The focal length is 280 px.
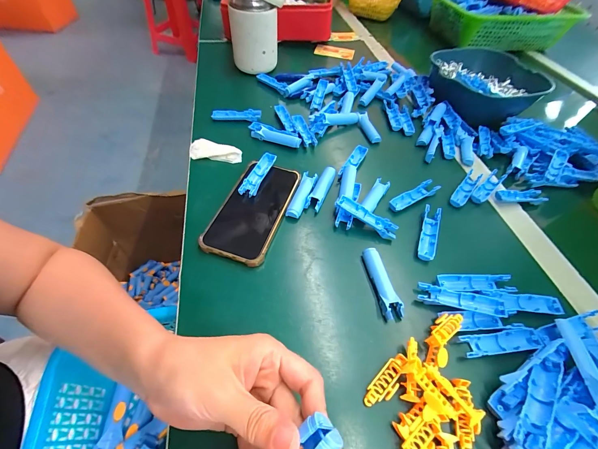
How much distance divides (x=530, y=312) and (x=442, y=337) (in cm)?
10.8

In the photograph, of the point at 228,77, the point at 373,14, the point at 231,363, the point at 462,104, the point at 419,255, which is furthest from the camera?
the point at 373,14

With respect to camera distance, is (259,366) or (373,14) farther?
(373,14)

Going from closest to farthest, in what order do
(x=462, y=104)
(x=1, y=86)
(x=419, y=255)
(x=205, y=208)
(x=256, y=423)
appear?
1. (x=256, y=423)
2. (x=419, y=255)
3. (x=205, y=208)
4. (x=462, y=104)
5. (x=1, y=86)

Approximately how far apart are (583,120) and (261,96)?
0.76 m

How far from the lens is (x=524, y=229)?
1.176ft

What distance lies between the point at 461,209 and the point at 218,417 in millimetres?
363

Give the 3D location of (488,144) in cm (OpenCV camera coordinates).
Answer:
(31.6, -13.4, 46.4)

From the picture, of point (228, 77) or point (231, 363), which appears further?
point (228, 77)

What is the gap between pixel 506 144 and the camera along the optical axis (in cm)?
45.8

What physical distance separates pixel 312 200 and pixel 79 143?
219.6 centimetres

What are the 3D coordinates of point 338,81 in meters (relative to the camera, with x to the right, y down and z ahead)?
(0.078, -0.284, 0.553)

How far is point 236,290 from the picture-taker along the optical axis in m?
0.28

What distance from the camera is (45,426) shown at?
244 millimetres

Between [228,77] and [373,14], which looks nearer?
[228,77]

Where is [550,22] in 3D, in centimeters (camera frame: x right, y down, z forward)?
(69.2, -55.4, 76.4)

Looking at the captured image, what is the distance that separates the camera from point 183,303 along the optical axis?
280 mm

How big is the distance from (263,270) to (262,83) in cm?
41.1

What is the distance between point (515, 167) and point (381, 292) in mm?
322

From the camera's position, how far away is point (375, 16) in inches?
37.29

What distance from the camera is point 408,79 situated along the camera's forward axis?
1.828ft

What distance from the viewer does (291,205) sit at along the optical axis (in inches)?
13.21

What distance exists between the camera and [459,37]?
771 mm
